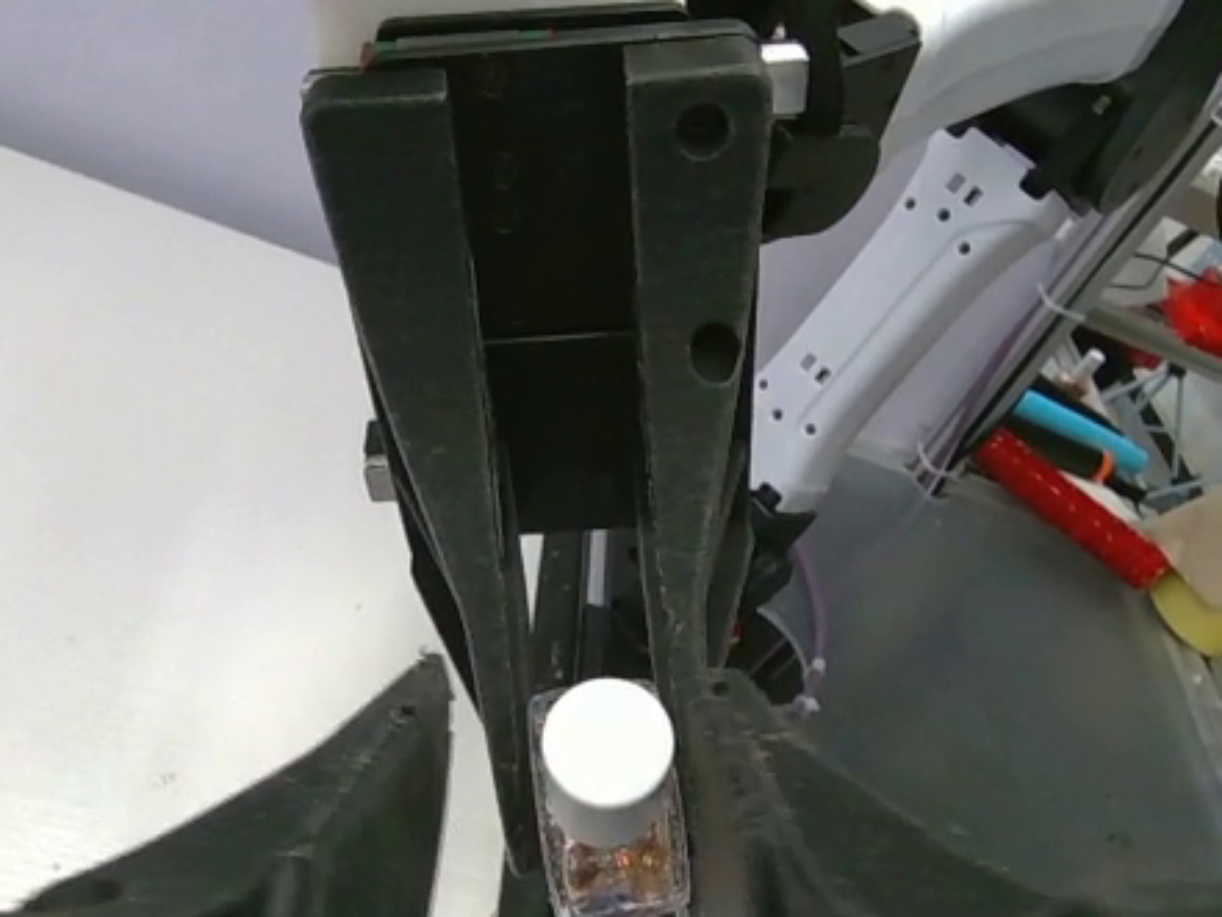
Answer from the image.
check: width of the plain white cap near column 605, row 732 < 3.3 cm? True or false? true
